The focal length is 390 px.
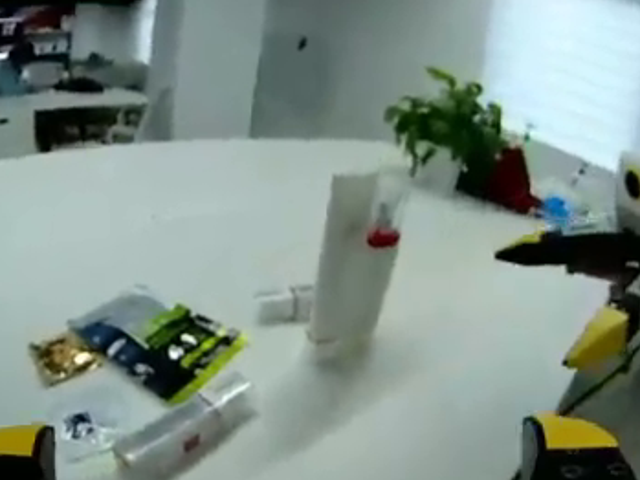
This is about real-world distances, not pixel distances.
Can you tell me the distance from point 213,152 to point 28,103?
1861 millimetres

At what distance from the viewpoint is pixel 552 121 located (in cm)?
208.2

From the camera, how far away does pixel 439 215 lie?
901 mm

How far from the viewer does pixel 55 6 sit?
402.2 centimetres

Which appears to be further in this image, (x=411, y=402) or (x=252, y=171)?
(x=252, y=171)

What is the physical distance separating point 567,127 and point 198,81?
2.638 meters

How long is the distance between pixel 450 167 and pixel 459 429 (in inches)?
36.81

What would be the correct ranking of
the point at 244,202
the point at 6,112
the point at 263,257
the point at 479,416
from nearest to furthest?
the point at 479,416 < the point at 263,257 < the point at 244,202 < the point at 6,112

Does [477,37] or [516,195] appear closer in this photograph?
[516,195]

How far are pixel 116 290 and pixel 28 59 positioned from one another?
345.5 cm

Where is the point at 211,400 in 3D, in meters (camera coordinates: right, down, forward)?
(-0.081, 0.123, 0.273)

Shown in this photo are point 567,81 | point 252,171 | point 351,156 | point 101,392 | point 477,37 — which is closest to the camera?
point 101,392

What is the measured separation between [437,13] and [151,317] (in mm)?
2919

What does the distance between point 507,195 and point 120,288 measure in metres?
1.082

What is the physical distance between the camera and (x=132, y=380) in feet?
0.992

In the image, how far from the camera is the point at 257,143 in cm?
131.4

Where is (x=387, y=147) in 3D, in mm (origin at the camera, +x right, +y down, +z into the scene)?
(306, -413, 1699)

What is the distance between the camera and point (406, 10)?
261.6cm

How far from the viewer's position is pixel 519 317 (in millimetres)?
524

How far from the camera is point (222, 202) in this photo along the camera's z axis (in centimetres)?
73.7

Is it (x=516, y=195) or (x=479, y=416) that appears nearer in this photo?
(x=479, y=416)

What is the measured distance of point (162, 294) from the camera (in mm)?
432

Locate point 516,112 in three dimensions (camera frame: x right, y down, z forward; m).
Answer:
(1.303, -0.834, 2.247)
